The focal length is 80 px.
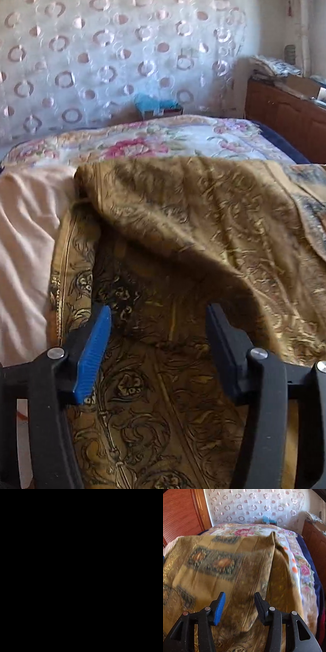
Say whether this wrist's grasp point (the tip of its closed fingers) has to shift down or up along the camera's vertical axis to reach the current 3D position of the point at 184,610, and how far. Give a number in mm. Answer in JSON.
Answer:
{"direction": "down", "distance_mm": 39}

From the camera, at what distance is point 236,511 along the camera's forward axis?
139.7cm

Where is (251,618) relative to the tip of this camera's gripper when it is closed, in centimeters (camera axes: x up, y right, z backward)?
(-2.6, 1.7, 2.8)

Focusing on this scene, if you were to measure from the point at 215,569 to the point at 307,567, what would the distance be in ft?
2.18

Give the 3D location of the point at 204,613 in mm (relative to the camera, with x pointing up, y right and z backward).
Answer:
(-42, -39, -61)

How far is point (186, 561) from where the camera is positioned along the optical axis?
199 mm

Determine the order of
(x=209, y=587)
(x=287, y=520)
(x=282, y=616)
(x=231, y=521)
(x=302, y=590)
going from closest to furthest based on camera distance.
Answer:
(x=282, y=616) → (x=209, y=587) → (x=302, y=590) → (x=287, y=520) → (x=231, y=521)

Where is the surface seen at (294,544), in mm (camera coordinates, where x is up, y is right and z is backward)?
(281, 540, -686)

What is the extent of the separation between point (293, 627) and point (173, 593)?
240 mm

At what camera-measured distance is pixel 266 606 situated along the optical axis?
0.258 feet

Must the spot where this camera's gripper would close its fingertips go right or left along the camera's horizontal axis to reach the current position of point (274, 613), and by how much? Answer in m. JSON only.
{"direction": "right", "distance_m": 0.037}

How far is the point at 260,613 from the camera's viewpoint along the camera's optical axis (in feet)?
0.25

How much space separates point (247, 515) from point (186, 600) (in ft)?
6.05

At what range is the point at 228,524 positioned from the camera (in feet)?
3.45

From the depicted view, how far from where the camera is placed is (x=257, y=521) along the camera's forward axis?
4.914 ft

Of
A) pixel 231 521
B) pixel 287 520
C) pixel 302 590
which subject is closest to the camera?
pixel 302 590

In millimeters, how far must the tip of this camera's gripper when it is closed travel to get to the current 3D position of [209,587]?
68

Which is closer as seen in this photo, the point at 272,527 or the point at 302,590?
the point at 302,590

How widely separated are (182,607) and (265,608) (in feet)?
0.56

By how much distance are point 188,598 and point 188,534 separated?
3.252 ft

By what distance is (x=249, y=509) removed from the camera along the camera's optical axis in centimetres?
130.6

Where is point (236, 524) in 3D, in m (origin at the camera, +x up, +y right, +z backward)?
(0.716, -0.109, -1.067)

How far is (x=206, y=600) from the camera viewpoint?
4.99 inches

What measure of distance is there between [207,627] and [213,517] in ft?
7.29

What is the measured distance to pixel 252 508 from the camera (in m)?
1.27

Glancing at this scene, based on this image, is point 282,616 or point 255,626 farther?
point 255,626

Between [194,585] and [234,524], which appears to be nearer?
[194,585]
